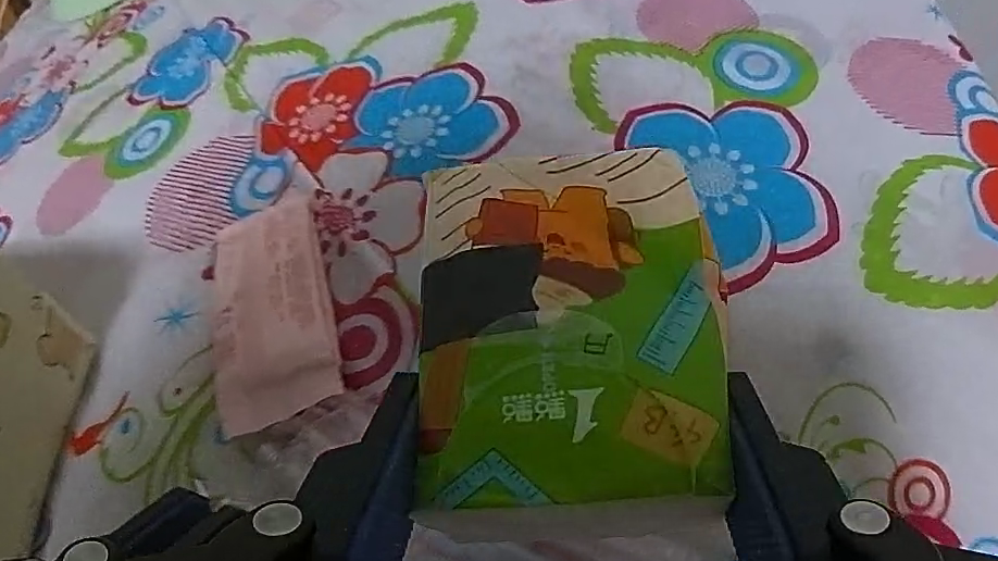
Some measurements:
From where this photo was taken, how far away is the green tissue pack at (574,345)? 0.107 meters.
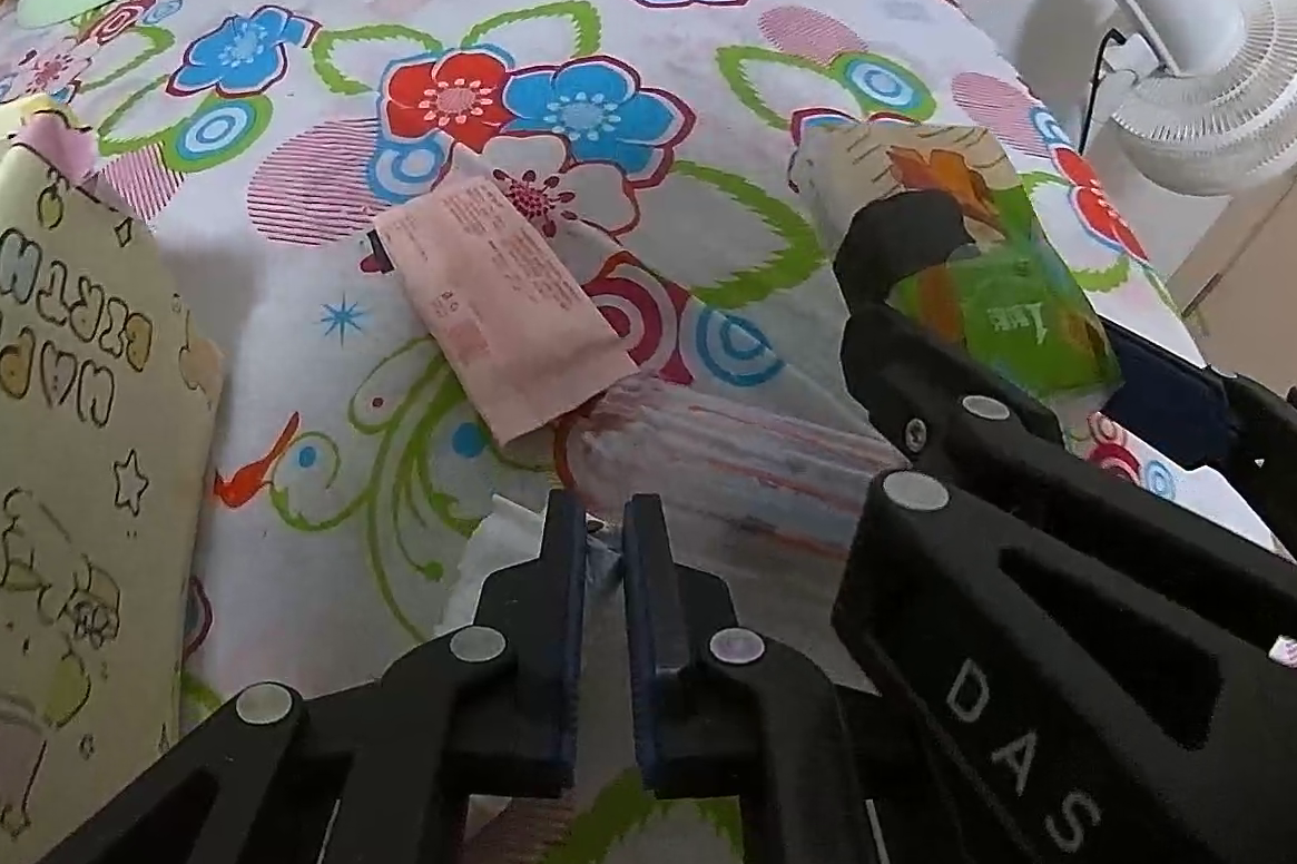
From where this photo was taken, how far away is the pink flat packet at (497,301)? 0.175 meters.
